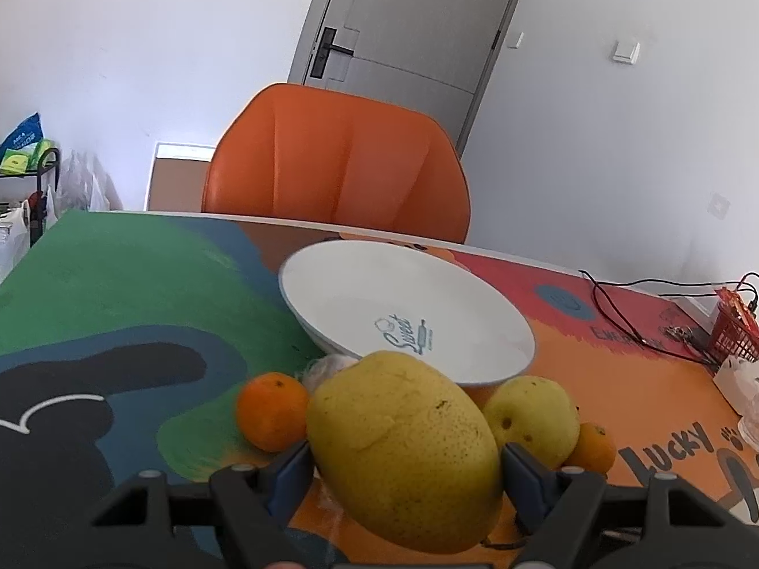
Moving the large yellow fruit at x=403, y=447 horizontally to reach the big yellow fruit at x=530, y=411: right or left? right
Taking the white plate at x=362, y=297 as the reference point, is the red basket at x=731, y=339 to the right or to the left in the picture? right
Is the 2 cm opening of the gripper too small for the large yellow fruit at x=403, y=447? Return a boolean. true
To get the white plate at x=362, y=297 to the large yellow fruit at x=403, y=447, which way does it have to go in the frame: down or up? down
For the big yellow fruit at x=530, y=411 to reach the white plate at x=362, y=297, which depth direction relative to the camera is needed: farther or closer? farther
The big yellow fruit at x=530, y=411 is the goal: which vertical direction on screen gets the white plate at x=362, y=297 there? down
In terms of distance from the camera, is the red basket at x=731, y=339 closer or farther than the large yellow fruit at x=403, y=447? farther
